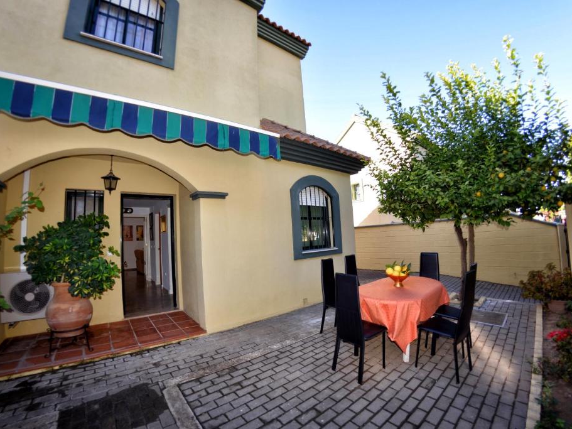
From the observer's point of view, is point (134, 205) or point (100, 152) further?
point (134, 205)

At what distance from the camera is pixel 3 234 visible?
423 centimetres

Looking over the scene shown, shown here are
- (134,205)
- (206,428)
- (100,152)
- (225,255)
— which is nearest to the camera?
(206,428)

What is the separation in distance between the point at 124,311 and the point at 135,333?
136 centimetres

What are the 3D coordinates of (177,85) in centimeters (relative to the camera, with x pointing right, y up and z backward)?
(-244, 289, -576)

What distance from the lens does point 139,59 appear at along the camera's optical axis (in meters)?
5.32

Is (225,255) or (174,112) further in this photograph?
(225,255)

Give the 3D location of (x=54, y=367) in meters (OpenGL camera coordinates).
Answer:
(-4.01, -2.65, -4.40)

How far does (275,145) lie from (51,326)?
5708mm

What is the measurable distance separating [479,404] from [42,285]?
801cm

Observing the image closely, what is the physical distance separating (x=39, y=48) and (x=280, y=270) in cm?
670

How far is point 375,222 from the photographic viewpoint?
19.2m

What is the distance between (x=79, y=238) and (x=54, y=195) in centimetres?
237

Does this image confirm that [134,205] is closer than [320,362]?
No

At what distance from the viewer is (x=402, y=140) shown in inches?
274

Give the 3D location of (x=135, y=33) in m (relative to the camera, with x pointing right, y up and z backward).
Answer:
(-3.31, 3.96, -5.61)

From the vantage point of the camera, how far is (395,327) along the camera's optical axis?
412 centimetres

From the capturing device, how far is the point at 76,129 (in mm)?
4627

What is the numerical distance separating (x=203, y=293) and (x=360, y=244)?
11.7m

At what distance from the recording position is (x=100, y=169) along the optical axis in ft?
22.3

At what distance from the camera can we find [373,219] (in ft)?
63.7

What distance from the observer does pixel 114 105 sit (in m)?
4.09

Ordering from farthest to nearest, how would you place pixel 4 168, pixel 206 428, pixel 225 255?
pixel 225 255, pixel 4 168, pixel 206 428
